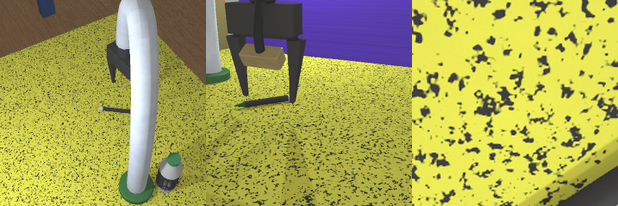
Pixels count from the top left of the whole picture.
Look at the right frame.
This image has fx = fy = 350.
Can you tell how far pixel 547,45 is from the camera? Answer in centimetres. 11.8 cm
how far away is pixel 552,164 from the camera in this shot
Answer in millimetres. 142 mm
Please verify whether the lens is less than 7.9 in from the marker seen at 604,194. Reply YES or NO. YES
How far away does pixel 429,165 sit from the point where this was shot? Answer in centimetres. 13.1 cm
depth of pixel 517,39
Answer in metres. 0.114 m
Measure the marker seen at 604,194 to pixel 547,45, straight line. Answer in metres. 0.062 m
